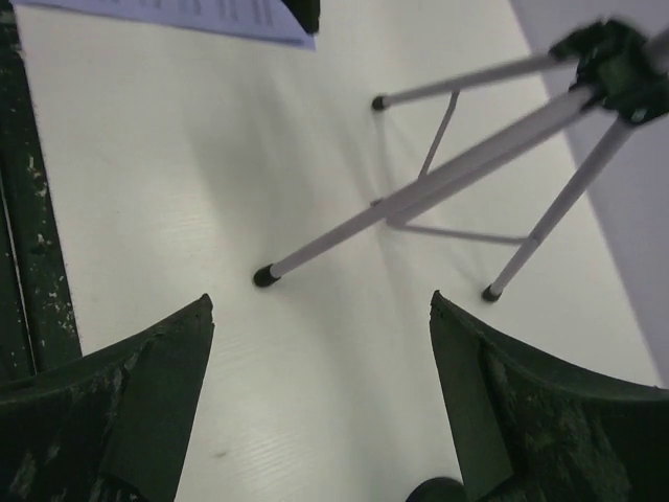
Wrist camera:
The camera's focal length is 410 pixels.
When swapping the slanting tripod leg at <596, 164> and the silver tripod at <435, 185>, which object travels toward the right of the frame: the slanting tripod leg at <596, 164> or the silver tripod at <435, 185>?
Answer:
The silver tripod
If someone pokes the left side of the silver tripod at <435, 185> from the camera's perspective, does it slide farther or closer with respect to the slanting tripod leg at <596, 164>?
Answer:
Closer
